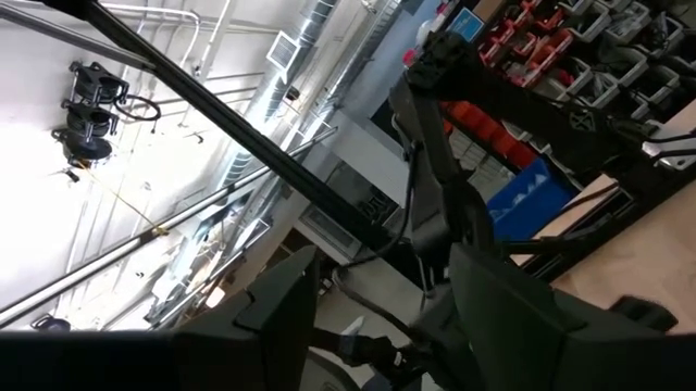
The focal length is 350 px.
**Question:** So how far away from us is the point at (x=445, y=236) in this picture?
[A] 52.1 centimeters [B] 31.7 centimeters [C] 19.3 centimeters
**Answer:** [B]

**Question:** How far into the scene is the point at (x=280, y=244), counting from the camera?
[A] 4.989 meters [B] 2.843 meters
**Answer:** [A]

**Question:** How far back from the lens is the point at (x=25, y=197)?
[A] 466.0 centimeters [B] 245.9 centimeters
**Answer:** [B]

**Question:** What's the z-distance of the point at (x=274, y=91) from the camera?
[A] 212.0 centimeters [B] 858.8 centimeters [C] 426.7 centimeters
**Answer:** [C]

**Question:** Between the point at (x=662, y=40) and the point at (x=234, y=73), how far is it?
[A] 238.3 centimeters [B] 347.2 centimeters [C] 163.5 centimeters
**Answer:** [B]

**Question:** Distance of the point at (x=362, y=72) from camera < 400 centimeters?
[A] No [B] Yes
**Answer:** [A]

